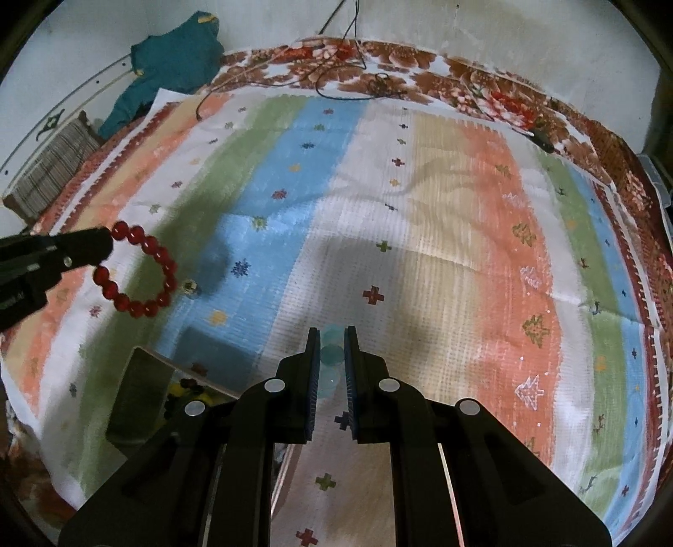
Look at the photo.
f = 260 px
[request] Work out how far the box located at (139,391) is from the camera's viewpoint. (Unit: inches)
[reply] About 6.0in
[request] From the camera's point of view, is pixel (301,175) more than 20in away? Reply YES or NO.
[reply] NO
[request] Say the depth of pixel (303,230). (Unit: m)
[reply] About 0.284m
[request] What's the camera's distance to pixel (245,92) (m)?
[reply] About 0.509m
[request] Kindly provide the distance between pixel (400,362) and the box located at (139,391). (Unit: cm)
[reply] About 22.8cm
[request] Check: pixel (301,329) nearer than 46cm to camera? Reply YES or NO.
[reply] YES
